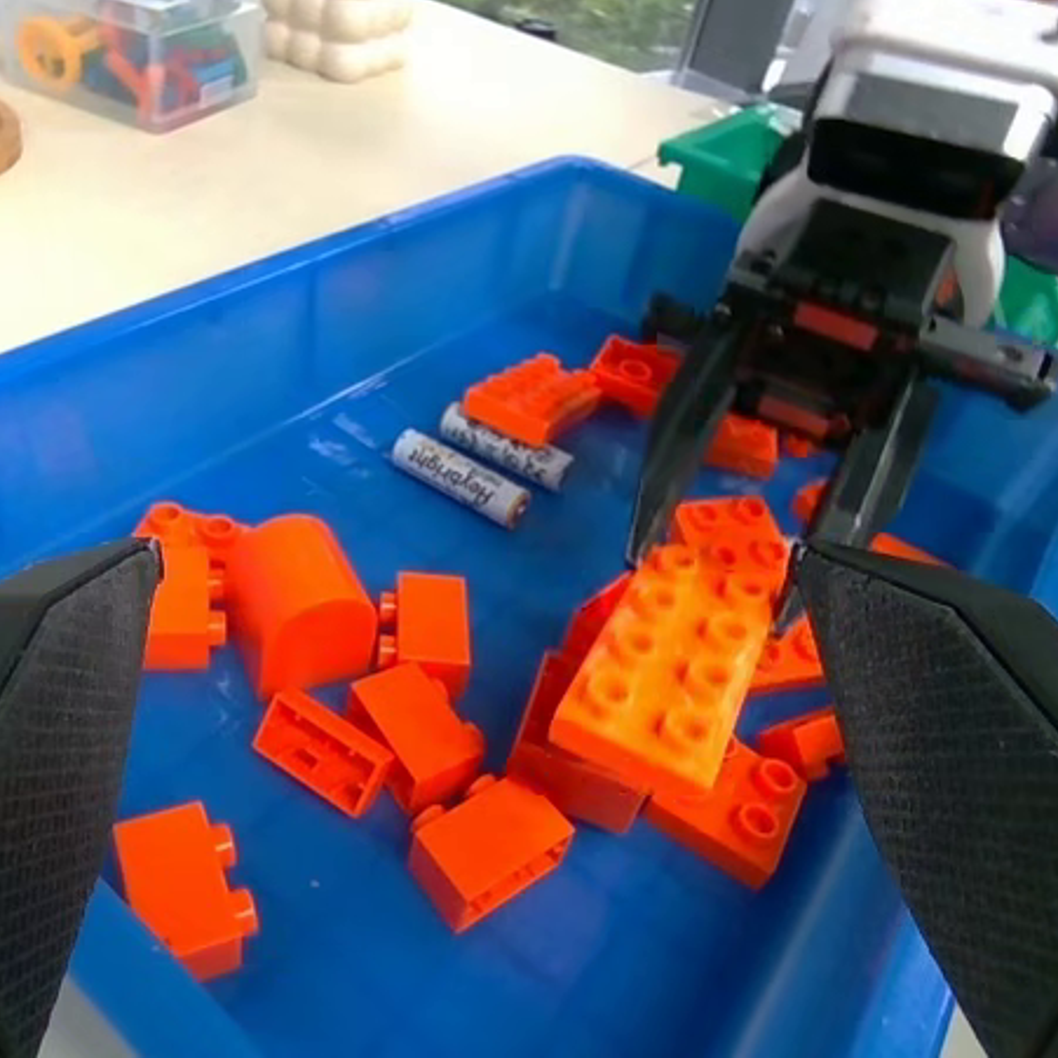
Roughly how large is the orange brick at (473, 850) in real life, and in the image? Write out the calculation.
Actual span ≈ 3.3 cm
Edge pixels: (422, 885), (547, 802)
Span in the image = √((547 - 422)² + (885 - 802)²) = 150 px
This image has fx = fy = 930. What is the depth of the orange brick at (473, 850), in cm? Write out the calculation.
Distance from the camera = focal length × actual span / span in the image = 930 × 3.3 / 150 = 20.5 cm
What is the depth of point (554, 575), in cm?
28.2
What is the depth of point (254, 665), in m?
0.230
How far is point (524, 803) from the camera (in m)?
0.204
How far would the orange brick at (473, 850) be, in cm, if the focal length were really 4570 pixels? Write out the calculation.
Distance from the camera = focal length × actual span / span in the image = 4570 × 3.3 / 150 = 100.5 cm
